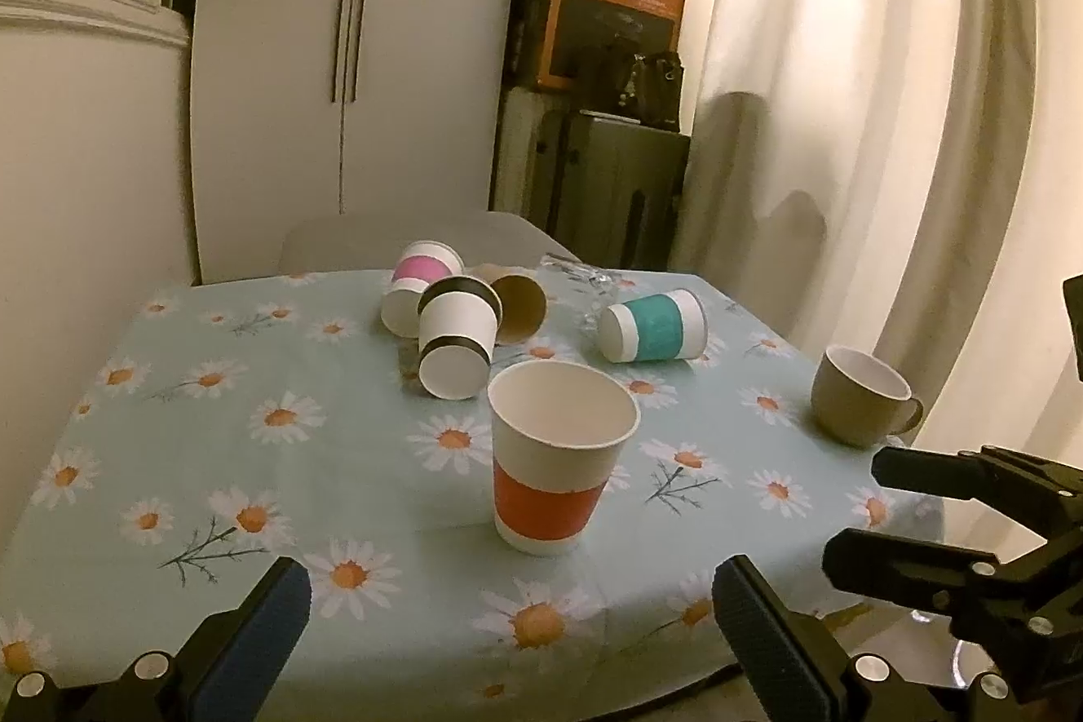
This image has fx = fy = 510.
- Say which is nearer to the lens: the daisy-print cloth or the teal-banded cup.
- The daisy-print cloth is the nearer one.
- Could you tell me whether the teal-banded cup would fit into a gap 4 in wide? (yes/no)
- yes
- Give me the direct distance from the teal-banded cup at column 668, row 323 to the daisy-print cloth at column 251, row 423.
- They're about 14.3 in apart.
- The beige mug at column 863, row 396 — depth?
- Approximately 14.4 in.
